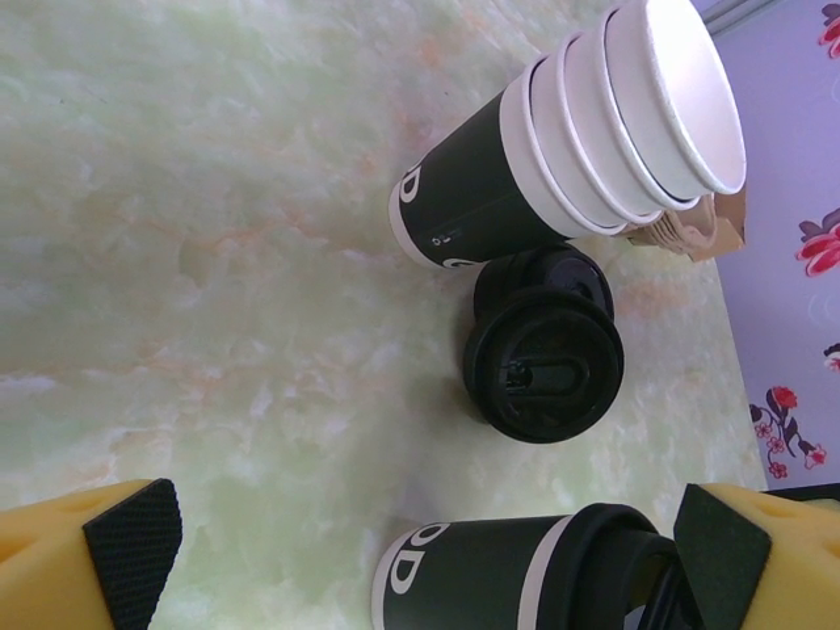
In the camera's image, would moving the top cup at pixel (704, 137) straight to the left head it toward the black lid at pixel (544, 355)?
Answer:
yes
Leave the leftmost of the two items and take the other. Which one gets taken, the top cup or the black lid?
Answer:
the top cup
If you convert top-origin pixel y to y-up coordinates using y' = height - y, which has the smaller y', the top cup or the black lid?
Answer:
the black lid
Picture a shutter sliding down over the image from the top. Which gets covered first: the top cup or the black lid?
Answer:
the top cup
